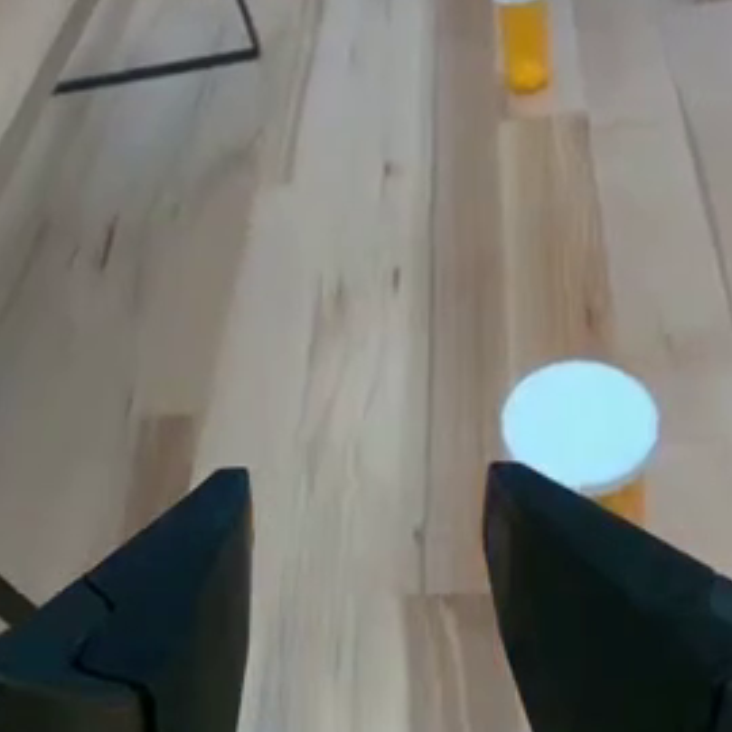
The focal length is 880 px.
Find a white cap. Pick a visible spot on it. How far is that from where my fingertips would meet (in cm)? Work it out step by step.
Where the fingertips would meet: at (366, 505), depth ≈ 11.0 cm
White cap: at (581, 410), depth ≈ 26.4 cm
Forward = object depth - fingertip depth = 26.4 - 11.0 = 15.4 cm
Right of the fingertips ≈ 7.9 cm
Down from the fingertips ≈ -0.1 cm
Straight-line distance = √(forward² + right² + down²) = √(15.4² + 7.9² + (-0.1)²) = 17.3 cm
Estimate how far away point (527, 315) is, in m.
0.378
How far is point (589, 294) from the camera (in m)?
0.377
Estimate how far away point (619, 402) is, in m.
0.263
